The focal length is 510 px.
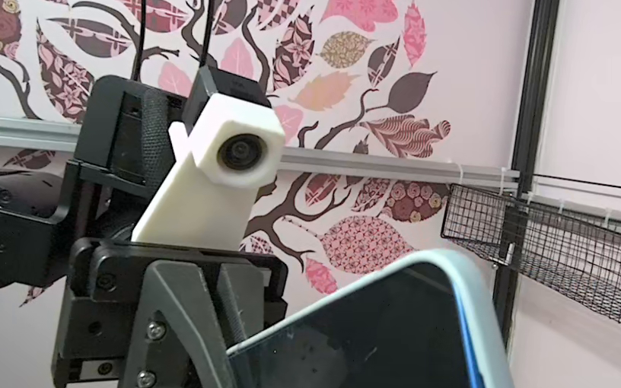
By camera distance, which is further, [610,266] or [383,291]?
[610,266]

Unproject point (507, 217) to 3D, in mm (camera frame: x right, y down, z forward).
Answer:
(353, 38, 868)

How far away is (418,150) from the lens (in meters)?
0.82

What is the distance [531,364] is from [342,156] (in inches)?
18.98

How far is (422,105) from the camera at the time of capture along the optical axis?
0.81 m

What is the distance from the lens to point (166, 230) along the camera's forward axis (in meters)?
0.26

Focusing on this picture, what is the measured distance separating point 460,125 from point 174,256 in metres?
0.68

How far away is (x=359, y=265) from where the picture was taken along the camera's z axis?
32.18 inches

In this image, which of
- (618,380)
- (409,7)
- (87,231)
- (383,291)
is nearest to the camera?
(383,291)

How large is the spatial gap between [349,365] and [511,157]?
0.83 meters

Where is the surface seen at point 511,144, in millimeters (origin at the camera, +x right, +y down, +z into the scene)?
(362, -85, 876)

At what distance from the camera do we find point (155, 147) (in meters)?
0.31

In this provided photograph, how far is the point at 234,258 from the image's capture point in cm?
26.5

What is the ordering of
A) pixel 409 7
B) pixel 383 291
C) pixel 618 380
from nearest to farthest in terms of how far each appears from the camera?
pixel 383 291
pixel 618 380
pixel 409 7

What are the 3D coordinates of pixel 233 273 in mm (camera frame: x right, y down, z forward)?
(-34, 36, 250)

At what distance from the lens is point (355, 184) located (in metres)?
0.80

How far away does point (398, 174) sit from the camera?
0.79m

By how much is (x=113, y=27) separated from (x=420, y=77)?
424 millimetres

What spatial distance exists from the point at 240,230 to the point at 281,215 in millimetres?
498

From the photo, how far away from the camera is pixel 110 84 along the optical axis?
12.57 inches

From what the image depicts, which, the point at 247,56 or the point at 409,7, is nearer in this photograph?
the point at 247,56

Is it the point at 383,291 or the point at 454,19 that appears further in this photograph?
the point at 454,19

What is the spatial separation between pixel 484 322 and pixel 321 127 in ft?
2.23
